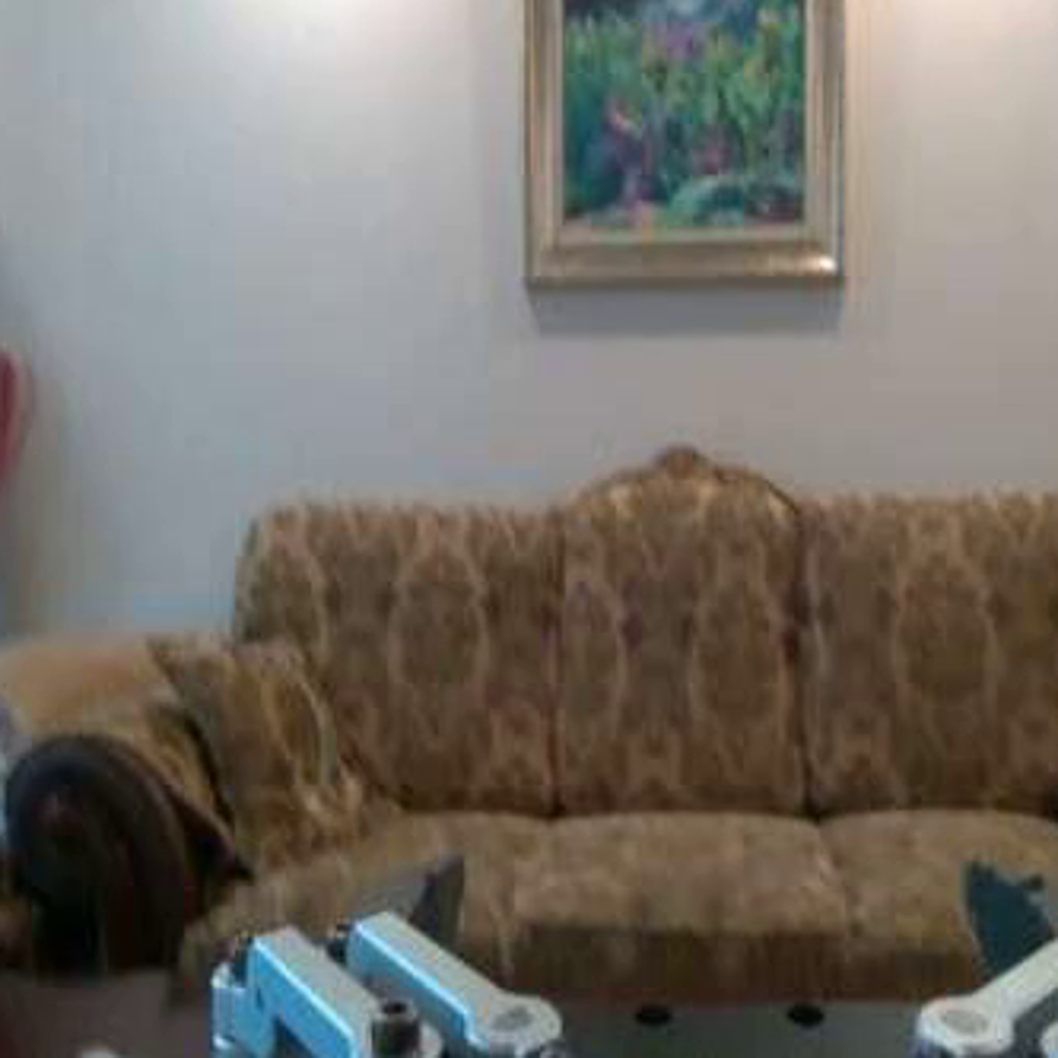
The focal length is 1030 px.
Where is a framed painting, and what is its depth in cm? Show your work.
Location: (687, 46)
Edges: (530, 106), (841, 103)
Apparent size = √((841 - 530)² + (106 - 103)²) = 311 px
True size ≈ 76.6 cm
Depth = focal length × true size / apparent size = 1030 × 76.6 / 311 = 253.7 cm
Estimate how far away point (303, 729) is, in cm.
200.0
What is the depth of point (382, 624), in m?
2.289
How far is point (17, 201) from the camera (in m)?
2.648
